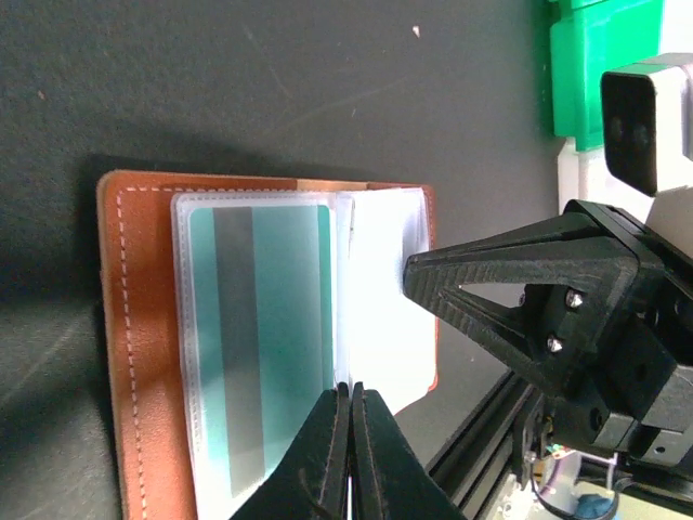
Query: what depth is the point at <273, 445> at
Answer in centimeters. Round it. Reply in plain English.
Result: The point at <273, 445> appears at a camera distance of 13 cm.
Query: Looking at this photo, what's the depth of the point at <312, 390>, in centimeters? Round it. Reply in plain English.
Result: The depth of the point at <312, 390> is 14 cm.
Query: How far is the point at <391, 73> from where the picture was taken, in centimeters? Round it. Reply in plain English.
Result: The range from the camera to the point at <391, 73> is 18 cm.
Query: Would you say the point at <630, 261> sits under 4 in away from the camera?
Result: No.
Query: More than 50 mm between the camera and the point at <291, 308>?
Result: Yes.
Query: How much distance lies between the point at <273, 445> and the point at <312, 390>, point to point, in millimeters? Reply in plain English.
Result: The vector from the point at <273, 445> to the point at <312, 390> has a length of 21 mm.
